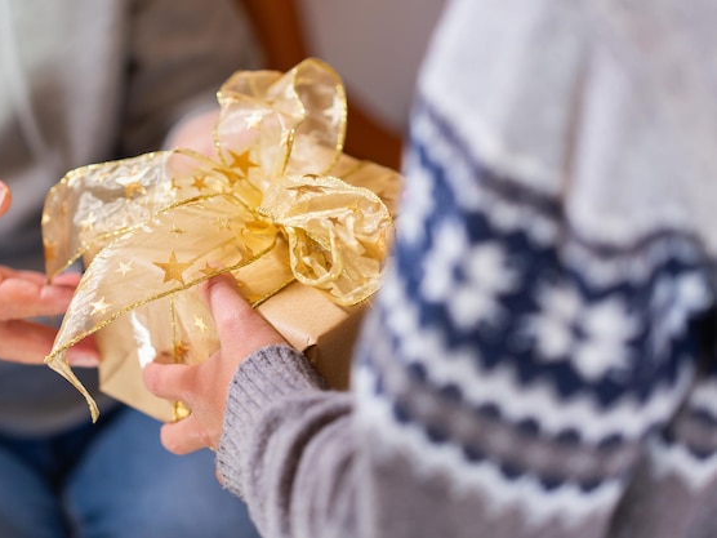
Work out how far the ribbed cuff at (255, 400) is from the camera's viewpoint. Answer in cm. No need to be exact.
That's 57 cm.
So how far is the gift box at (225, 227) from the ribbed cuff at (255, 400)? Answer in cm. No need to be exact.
~11 cm
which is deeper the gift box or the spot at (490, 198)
The gift box is deeper.
